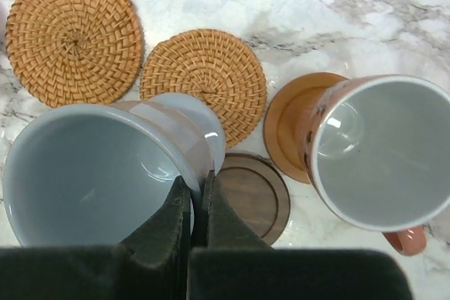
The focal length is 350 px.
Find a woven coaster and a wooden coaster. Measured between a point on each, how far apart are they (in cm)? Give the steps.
Woven coaster: at (74, 33), depth ≈ 26.8 cm
Wooden coaster: at (299, 95), depth ≈ 27.4 cm
Gap in the image plane ≈ 18.1 cm
Depth gap = 27.4 − 26.8 = 0.6 cm
Total distance = √(gap in the image plane² + depth gap²) = √(18.1² + 0.6²) = 18.1 cm
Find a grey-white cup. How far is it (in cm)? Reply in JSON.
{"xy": [92, 170], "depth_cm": 17.2}
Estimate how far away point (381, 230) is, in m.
0.18
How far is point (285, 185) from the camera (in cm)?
28.6
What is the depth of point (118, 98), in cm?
27.9
